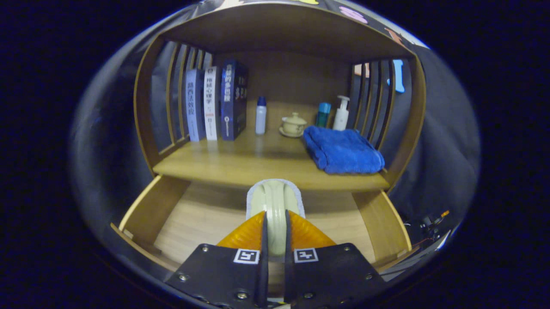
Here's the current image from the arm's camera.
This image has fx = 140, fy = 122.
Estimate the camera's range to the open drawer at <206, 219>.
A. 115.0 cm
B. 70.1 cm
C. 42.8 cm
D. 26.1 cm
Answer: D.
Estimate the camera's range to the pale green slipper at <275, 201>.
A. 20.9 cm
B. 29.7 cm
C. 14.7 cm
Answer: C.
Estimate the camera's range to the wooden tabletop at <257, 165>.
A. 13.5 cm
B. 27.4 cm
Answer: B.
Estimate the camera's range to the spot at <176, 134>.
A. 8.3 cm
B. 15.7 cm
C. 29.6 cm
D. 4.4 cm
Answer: C.
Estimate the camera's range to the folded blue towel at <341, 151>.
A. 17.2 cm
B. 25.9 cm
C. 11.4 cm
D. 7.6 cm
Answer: B.
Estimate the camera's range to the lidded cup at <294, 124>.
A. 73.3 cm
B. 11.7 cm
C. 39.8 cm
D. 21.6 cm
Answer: C.
